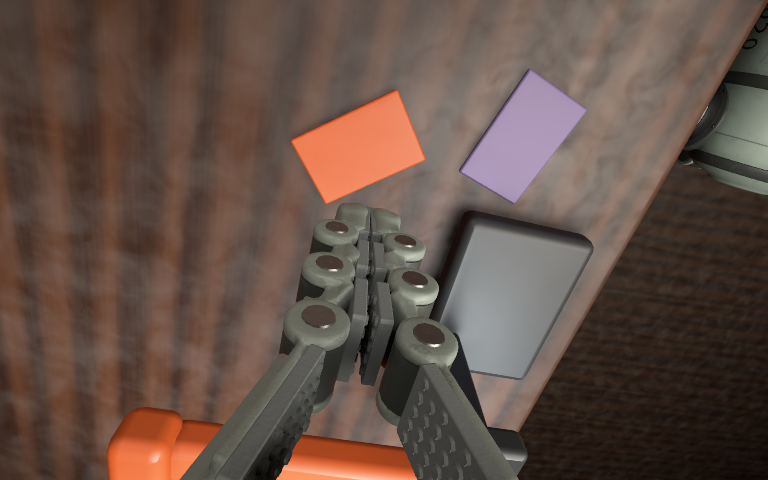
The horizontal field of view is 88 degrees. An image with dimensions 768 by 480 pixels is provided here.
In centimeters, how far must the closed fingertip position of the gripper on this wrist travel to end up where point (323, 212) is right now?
23.3

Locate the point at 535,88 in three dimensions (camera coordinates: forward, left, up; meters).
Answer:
(0.328, -0.124, 0.124)

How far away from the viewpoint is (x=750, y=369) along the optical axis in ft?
5.231

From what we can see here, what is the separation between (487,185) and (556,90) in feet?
0.310

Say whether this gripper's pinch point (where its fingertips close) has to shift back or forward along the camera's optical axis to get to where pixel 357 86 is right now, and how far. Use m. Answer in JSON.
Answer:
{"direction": "forward", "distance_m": 0.177}

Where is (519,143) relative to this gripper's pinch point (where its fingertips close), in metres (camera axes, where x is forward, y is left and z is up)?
(0.199, -0.125, 0.088)

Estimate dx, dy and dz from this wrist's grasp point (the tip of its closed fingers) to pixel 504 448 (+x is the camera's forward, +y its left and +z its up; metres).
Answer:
(0.129, -0.091, -0.141)

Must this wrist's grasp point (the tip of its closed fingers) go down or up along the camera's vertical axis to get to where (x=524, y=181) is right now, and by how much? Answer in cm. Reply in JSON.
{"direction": "up", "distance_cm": 5.7}

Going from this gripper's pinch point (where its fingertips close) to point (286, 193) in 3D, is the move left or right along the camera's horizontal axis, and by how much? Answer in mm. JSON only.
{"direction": "left", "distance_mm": 82}

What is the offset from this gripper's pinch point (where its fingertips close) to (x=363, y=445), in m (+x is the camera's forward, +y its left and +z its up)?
(0.119, 0.006, -0.134)

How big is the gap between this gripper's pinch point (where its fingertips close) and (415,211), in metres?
0.235

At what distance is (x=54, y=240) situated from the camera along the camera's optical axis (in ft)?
1.238

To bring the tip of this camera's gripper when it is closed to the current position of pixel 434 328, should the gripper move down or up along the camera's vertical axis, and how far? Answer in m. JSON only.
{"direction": "down", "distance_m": 0.017}

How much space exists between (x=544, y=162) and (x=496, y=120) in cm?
6.0

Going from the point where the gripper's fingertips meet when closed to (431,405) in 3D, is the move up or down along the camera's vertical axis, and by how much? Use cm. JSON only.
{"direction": "down", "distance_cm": 3.0}

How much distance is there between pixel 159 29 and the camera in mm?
303

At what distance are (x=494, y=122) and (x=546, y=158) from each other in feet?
0.196

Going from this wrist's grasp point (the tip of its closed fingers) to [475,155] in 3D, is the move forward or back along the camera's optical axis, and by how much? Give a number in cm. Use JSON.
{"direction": "forward", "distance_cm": 20.2}

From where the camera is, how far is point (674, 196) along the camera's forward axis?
1.239 meters

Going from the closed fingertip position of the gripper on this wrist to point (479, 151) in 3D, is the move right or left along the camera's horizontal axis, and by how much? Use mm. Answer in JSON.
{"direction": "right", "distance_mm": 91}
